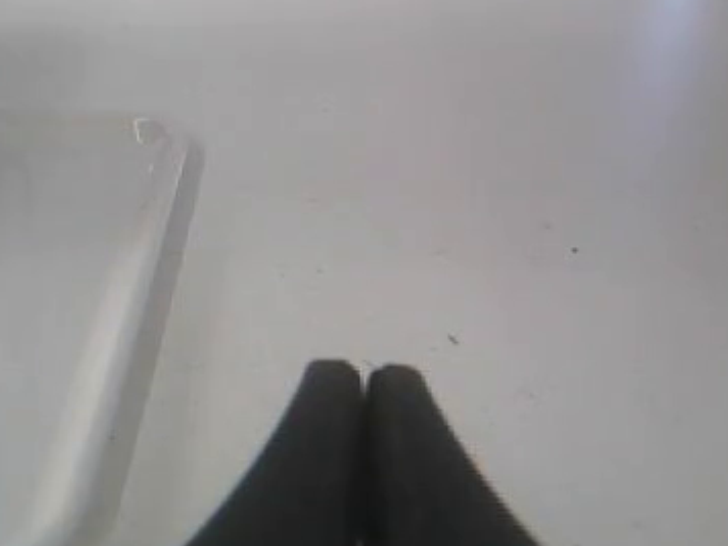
In this image, the depth of the point at <180, 487> is roughly 32.5 cm.
In camera coordinates, the point at <524, 168> has a depth of 47.1 cm.
In this image, the depth of the point at <201, 334> is roughly 38.1 cm.
